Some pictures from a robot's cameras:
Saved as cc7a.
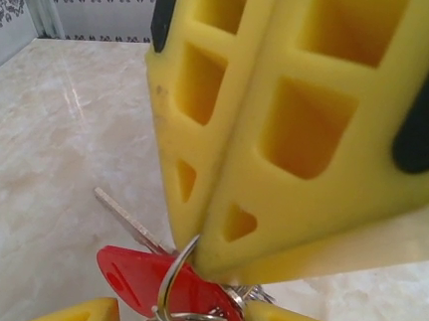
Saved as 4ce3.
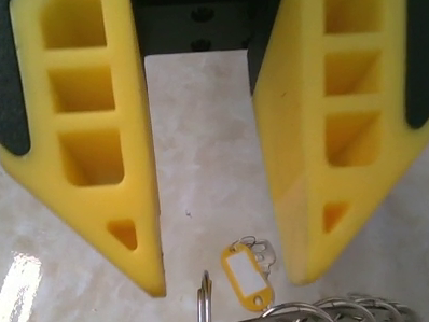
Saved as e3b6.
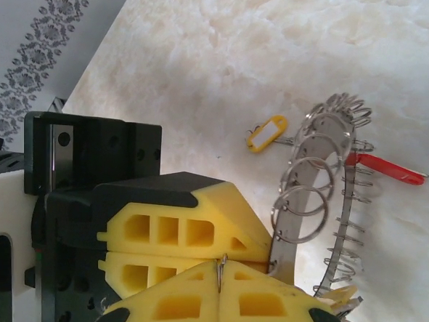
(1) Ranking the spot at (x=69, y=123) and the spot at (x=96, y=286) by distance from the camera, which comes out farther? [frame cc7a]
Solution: spot at (x=69, y=123)
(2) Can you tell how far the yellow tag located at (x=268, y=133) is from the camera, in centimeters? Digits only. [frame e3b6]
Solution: 29.6
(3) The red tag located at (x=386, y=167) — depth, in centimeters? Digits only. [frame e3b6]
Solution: 22.6
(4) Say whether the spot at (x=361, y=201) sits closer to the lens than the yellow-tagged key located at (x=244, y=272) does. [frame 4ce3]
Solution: yes
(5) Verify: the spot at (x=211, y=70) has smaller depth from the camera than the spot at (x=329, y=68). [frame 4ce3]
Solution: no
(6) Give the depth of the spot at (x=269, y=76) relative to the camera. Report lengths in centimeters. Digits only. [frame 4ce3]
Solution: 10.5
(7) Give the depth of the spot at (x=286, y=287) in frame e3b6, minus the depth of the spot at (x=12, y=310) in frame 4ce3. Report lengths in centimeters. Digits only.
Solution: -17.9
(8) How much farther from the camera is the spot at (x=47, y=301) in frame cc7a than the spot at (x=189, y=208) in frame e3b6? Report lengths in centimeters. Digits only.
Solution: 19.5
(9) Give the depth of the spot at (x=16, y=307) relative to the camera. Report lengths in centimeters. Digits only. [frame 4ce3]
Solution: 25.2
